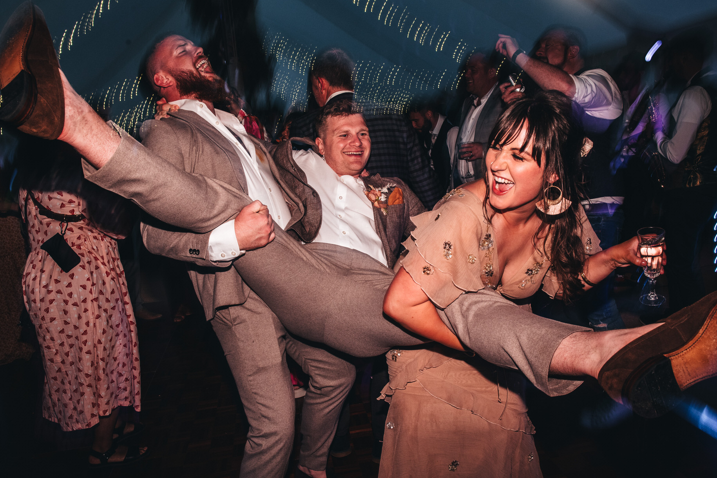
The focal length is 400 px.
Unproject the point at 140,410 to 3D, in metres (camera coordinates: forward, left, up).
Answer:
(2.15, 1.13, -0.89)

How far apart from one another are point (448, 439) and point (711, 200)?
2.37 m

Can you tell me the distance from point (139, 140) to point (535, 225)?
58.6 inches

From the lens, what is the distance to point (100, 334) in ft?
6.12

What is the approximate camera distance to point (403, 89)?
2.12 m

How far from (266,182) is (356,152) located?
479 millimetres

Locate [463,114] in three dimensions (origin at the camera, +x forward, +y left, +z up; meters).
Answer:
(2.84, -0.75, 0.89)

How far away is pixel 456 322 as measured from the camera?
3.41ft

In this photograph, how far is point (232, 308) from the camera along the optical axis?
1413 mm

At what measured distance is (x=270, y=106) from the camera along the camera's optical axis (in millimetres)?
2226

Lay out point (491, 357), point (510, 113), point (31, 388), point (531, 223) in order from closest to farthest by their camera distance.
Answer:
point (491, 357) → point (510, 113) → point (531, 223) → point (31, 388)

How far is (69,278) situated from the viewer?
1795 mm

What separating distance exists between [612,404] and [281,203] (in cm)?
201

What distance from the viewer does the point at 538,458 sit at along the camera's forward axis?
1.18 m

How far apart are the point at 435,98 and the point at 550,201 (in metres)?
2.49

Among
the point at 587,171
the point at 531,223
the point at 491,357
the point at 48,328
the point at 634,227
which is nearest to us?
the point at 491,357

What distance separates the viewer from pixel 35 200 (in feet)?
5.65

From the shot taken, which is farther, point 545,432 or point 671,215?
point 671,215

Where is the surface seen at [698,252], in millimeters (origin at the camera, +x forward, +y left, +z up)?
(2461, -2119, -83)

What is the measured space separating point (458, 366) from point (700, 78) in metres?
2.33

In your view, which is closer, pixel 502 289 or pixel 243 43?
pixel 502 289

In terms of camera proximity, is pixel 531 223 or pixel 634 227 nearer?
pixel 531 223

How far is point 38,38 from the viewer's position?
29.8 inches
